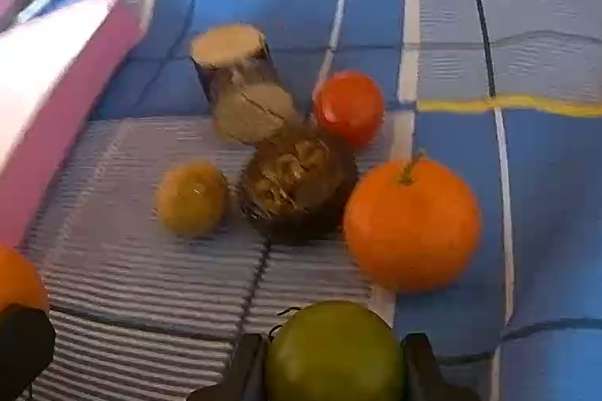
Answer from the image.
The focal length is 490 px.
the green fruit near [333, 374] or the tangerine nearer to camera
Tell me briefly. the green fruit
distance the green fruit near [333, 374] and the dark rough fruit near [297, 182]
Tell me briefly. Looks like 0.07 meters.
